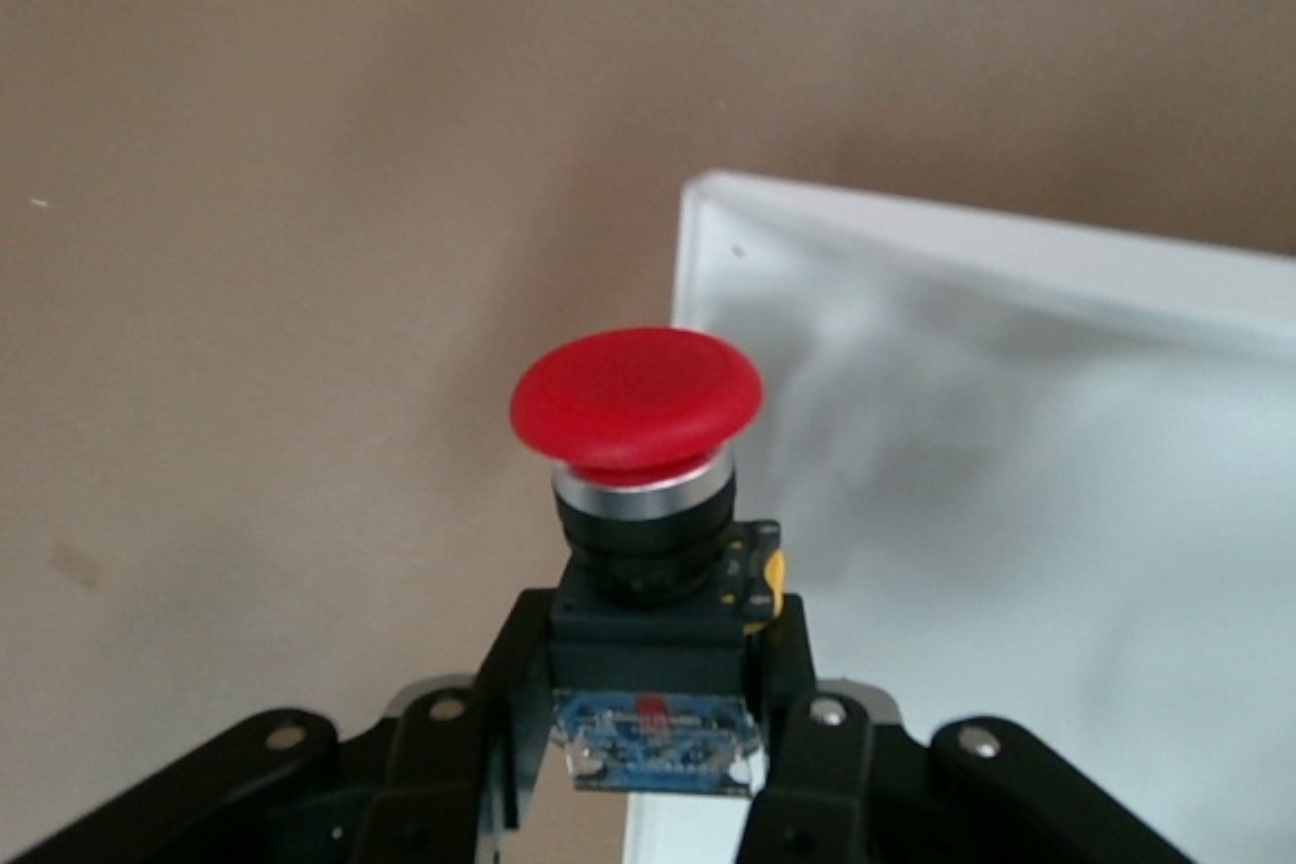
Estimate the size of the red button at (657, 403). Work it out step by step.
Actual size ≈ 3.8 cm
Edges: (511, 420), (760, 392)
Apparent size = √((760 - 511)² + (420 - 392)²) = 251 px
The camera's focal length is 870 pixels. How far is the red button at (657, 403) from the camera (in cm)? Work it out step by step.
Depth = focal length · actual size / apparent size = 870 · 3.8 / 251 = 13.2 cm
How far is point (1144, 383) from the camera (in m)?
0.217
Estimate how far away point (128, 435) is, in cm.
44.2
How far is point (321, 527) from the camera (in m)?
0.439
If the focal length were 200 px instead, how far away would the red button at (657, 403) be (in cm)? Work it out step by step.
Depth = focal length · actual size / apparent size = 200 · 3.8 / 251 = 3.0 cm
